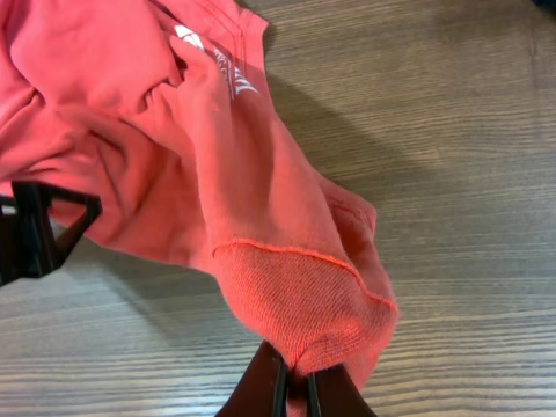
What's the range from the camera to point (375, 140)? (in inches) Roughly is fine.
12 inches
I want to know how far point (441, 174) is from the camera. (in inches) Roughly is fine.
11 inches
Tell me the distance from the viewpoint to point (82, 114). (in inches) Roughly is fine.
12 inches
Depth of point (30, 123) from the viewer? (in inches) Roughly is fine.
13 inches
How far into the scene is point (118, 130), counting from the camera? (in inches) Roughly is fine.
13 inches
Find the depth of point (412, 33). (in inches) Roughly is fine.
11 inches
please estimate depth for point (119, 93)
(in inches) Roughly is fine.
13 inches
